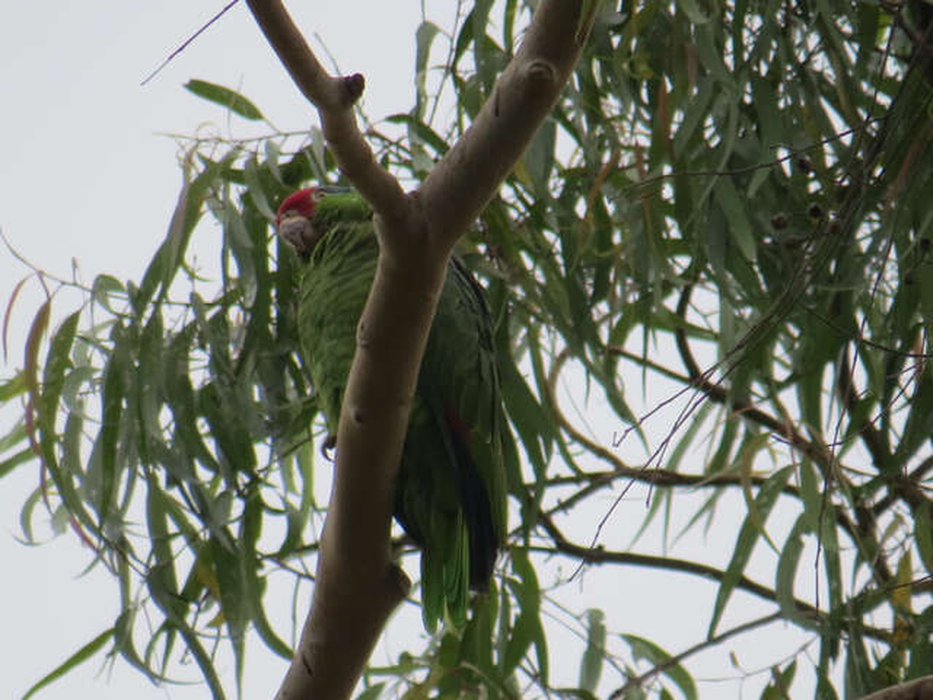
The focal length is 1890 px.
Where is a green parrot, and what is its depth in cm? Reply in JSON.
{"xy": [442, 397], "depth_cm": 124.9}
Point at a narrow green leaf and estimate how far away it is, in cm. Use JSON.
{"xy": [748, 540], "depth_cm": 132.6}
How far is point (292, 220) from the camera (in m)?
1.373
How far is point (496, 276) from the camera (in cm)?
135.6
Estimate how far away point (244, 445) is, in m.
1.312
